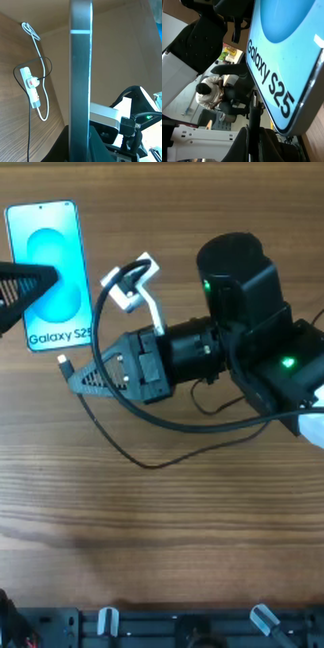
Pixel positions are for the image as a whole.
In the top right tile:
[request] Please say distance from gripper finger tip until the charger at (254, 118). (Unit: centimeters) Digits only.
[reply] 1.4
